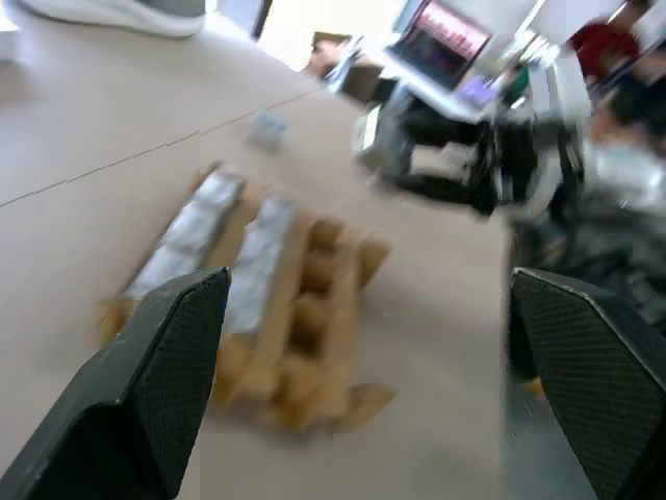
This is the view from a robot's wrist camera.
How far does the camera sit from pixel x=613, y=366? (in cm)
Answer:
6.7 cm
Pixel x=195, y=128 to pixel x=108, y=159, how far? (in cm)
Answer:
12.3 cm
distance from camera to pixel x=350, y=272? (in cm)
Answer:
31.6 cm
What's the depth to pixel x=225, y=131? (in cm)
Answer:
46.0 cm
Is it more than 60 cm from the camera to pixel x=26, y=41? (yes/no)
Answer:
no
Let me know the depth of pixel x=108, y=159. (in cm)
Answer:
33.0 cm
